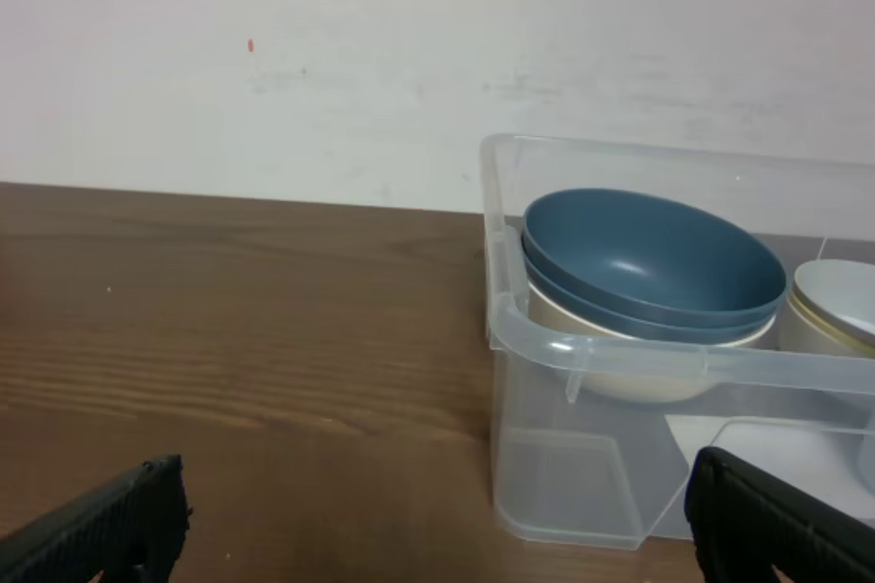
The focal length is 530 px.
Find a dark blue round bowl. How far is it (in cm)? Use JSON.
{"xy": [655, 259], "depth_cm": 40.2}
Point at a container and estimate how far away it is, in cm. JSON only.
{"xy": [593, 452], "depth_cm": 22.4}
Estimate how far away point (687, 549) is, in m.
0.08
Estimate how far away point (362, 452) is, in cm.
30.8
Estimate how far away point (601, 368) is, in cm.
18.1
